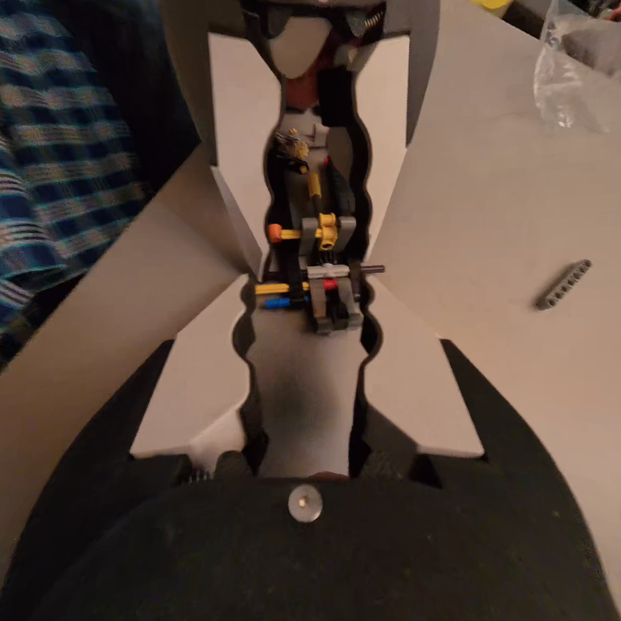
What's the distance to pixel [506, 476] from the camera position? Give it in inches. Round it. 2 inches
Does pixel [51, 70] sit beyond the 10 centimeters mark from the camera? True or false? true
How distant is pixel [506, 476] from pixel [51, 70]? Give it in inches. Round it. 11 inches
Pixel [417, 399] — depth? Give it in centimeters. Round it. 7 centimeters
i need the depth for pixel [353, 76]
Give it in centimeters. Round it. 11 centimeters
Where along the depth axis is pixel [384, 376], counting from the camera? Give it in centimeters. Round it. 8 centimeters
